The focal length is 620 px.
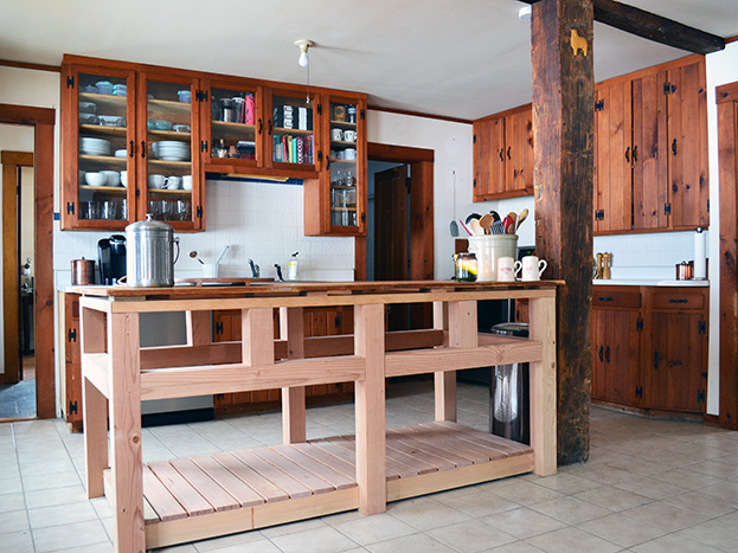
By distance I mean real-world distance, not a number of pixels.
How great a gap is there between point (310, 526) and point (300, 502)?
96 mm

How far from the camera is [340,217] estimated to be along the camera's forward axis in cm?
527

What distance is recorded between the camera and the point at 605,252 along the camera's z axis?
5.21 metres

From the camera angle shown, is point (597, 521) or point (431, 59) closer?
point (597, 521)

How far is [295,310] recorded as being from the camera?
302 cm

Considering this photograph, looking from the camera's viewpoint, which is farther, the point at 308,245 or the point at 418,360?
the point at 308,245

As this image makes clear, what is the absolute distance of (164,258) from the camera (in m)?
2.20

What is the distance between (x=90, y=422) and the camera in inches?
103

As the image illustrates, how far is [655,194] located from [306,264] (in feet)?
9.28

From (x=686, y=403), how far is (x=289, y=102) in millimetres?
3678

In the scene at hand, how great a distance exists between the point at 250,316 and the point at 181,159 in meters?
2.81

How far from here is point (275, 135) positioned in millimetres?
4970

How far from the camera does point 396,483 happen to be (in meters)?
2.56

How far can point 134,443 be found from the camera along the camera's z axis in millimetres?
2029

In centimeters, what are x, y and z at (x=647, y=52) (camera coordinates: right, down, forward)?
(192, -155, 432)

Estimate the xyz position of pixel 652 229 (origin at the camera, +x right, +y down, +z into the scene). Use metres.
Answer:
(2.09, -0.35, 4.61)

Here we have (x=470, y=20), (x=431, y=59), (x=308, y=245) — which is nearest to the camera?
(x=470, y=20)

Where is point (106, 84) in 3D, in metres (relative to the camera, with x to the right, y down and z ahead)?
(-1.86, -1.36, 4.39)

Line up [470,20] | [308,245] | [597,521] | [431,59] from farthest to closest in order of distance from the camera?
1. [308,245]
2. [431,59]
3. [470,20]
4. [597,521]

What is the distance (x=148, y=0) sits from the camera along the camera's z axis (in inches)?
136

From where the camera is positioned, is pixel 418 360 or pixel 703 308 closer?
pixel 418 360

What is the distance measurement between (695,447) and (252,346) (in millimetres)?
2699

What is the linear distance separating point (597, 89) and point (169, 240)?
13.1 feet
